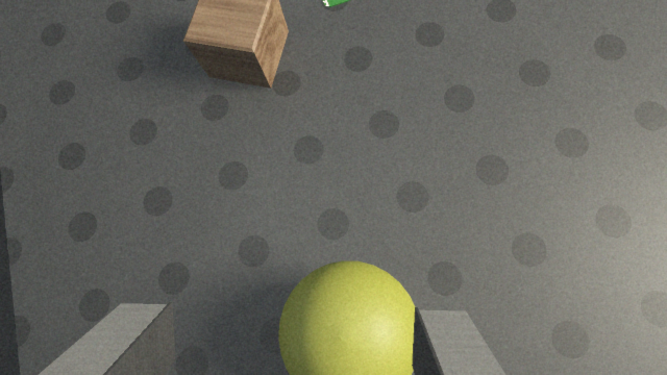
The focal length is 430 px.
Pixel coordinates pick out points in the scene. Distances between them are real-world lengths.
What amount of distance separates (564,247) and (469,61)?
0.350ft

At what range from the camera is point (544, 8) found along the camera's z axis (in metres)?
0.236

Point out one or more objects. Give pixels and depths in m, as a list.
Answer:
- cube (238,40): 0.205 m
- ball (347,323): 0.147 m

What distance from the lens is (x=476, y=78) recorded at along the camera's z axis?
9.01 inches

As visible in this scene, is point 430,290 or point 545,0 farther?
point 545,0

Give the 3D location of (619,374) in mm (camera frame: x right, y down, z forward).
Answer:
(124, 81, 185)

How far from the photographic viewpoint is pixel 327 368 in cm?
14.6

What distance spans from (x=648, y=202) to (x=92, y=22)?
32.2 centimetres

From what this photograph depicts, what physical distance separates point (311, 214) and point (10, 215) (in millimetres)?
164

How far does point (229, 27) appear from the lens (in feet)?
0.682

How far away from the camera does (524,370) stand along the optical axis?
18.9 centimetres

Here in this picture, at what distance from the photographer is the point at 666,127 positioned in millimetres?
212

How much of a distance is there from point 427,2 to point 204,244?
0.181 metres

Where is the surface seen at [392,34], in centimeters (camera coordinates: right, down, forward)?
(3.3, -8.6, 24.1)

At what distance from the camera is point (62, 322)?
0.214 m

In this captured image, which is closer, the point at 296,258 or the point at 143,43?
the point at 296,258

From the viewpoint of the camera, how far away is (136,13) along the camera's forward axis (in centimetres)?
26.1

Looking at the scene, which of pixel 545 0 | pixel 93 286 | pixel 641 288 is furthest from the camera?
pixel 545 0
